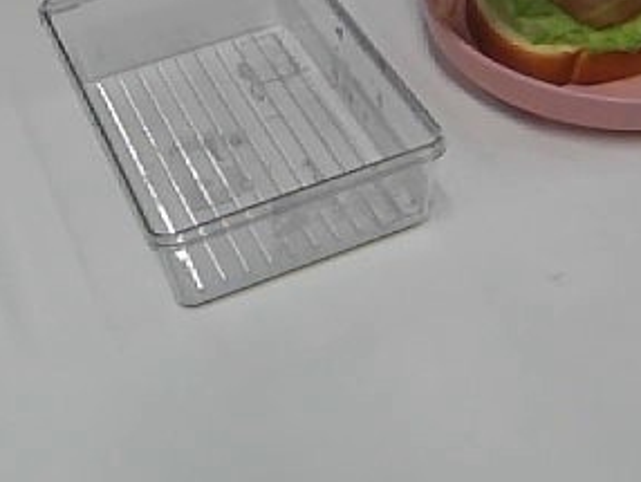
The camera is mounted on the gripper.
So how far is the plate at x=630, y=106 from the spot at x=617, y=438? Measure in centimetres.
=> roughly 17.3 centimeters
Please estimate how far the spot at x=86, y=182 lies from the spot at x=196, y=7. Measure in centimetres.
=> roughly 12.0 centimeters
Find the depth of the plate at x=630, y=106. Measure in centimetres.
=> roughly 51.6 centimeters
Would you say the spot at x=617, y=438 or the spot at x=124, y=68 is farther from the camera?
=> the spot at x=124, y=68
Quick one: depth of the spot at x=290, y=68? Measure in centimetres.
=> roughly 58.6 centimeters
